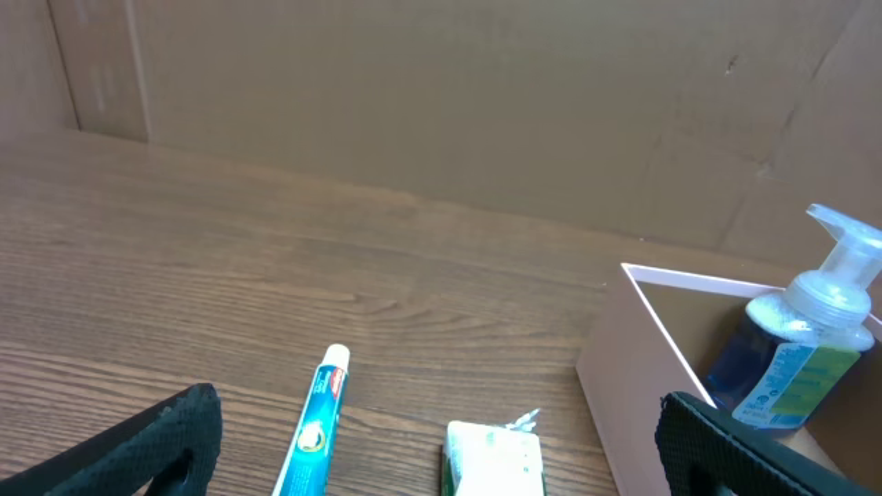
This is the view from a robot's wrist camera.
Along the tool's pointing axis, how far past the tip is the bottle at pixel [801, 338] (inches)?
6.4 inches
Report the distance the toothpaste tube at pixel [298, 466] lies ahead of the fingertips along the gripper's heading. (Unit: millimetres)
93 millimetres
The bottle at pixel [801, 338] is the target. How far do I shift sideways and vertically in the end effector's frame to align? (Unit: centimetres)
Right: 23.3 centimetres, down: 10.6 centimetres
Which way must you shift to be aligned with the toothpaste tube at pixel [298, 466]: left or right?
Left
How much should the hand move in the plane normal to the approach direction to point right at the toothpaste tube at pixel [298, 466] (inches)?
Left: 3.0 inches, down: 5.4 inches
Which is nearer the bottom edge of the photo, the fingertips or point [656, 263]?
The fingertips
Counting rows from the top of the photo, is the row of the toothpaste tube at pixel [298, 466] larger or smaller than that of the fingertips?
Larger
